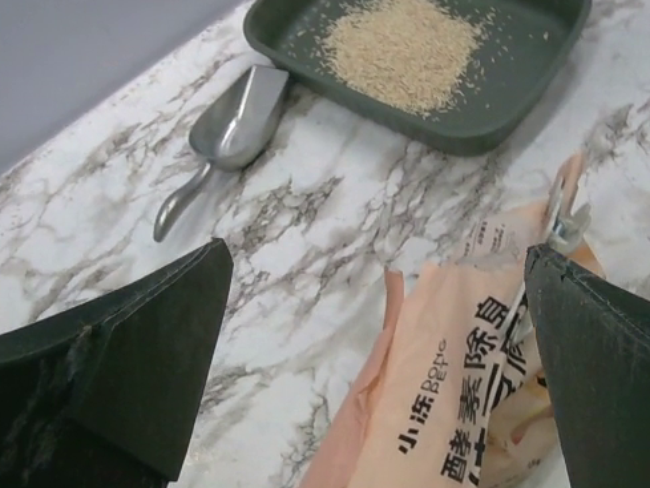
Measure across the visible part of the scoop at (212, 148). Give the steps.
Real size ≈ 6.8 cm
Opposite edges: (192, 127), (235, 171)
Size in the image = sqrt((235 - 192)^2 + (171 - 127)^2) = 62 px
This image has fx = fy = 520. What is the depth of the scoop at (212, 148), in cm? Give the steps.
Depth = focal length * real size / size in the image = 520 * 6.8 / 62 = 57.0 cm
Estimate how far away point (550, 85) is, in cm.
56.4
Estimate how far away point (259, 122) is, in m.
0.575
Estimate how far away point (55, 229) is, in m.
0.569
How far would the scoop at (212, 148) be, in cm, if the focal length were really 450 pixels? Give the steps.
Depth = focal length * real size / size in the image = 450 * 6.8 / 62 = 49.4 cm
